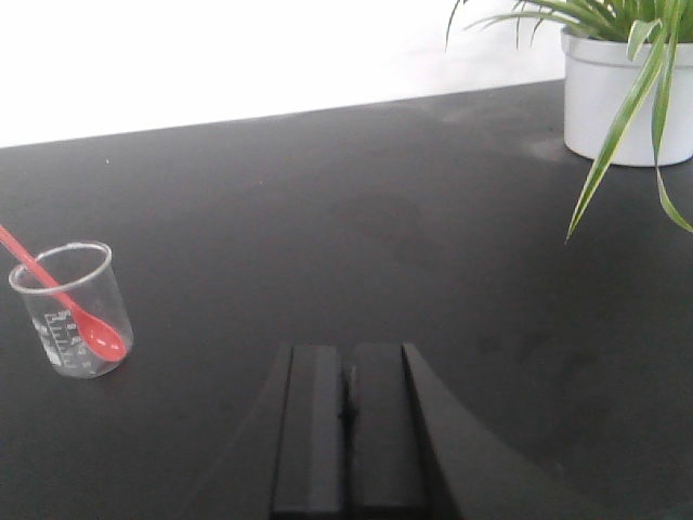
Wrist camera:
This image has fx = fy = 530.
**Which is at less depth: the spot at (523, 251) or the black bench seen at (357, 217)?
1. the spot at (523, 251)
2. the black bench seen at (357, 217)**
1.

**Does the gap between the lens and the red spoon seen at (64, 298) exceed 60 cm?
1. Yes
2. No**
2.

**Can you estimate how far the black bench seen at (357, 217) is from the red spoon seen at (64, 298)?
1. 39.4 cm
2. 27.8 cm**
2.

